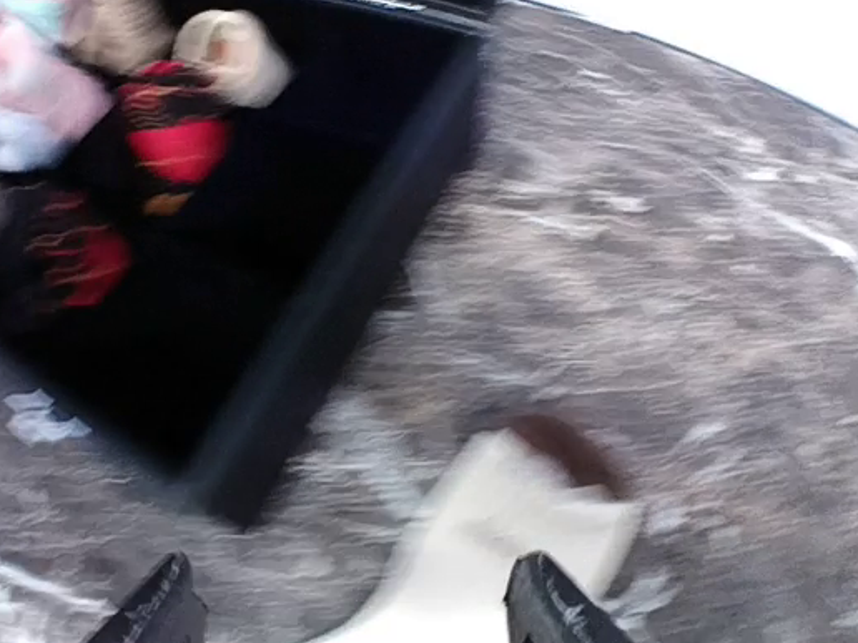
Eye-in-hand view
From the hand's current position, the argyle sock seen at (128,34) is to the left.
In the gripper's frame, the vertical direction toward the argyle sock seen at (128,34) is up.
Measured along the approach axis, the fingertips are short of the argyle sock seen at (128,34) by 273 millimeters.
